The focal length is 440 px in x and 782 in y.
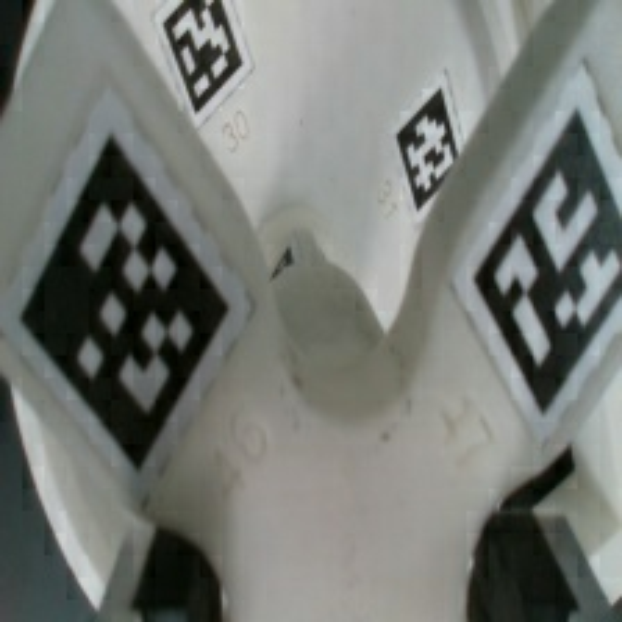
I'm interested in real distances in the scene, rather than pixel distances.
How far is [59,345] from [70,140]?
0.050 ft

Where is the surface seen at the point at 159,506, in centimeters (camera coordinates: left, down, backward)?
(2.3, 1.7, -6.4)

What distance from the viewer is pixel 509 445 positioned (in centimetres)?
6.8

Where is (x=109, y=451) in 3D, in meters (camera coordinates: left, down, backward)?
(0.028, 0.011, -0.060)

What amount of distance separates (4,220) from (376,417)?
0.051 m

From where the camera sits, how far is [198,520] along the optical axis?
0.066 meters

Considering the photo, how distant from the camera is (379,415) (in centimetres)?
6.6

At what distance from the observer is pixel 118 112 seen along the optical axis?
0.169 ft

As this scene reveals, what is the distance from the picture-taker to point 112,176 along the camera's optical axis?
0.053 metres

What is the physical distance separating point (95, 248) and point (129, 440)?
0.62 inches

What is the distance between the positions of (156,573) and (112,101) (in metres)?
0.039

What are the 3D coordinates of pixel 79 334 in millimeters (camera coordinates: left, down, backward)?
(30, 2, -56)

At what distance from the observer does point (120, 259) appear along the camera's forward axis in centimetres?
5.5

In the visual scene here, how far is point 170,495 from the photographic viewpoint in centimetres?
6.4

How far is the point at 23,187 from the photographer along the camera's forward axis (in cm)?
5.2

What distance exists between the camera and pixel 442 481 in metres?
0.070
